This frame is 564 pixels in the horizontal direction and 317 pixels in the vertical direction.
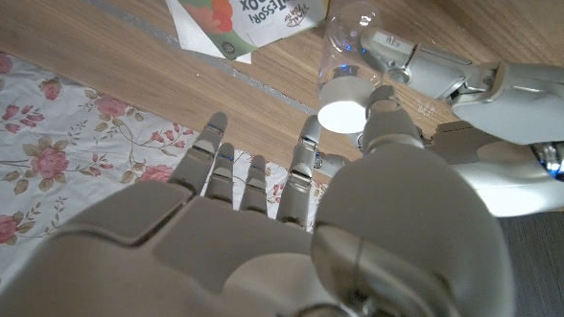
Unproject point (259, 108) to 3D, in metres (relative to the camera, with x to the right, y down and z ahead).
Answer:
(-0.044, -0.089, 0.412)

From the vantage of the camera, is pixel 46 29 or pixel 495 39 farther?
pixel 46 29

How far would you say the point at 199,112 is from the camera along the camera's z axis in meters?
0.462

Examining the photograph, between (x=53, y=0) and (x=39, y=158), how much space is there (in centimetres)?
28.9

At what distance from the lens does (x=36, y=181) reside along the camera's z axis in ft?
1.308

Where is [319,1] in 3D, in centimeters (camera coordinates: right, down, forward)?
(2.4, -9.2, 13.7)

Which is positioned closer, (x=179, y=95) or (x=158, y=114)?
(x=179, y=95)

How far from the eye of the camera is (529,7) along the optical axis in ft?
0.668

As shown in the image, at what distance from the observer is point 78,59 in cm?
38.6

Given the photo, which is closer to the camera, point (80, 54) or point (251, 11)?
point (251, 11)

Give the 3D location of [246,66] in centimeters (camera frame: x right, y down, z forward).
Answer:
(-5.6, -13.0, 32.7)

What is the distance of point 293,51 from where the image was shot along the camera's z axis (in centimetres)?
28.8

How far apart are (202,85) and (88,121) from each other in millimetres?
298

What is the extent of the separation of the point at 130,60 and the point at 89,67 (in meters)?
0.114

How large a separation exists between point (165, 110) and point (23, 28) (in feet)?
0.760

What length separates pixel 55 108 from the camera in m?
0.438

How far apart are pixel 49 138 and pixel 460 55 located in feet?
2.319

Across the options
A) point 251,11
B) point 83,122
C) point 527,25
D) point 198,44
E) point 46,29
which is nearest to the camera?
point 251,11

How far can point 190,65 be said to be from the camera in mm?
346

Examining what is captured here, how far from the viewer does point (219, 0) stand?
14.8 centimetres

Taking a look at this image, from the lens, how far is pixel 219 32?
6.65 inches

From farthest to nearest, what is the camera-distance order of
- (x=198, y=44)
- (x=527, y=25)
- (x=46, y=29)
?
(x=46, y=29) → (x=198, y=44) → (x=527, y=25)

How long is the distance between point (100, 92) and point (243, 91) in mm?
353
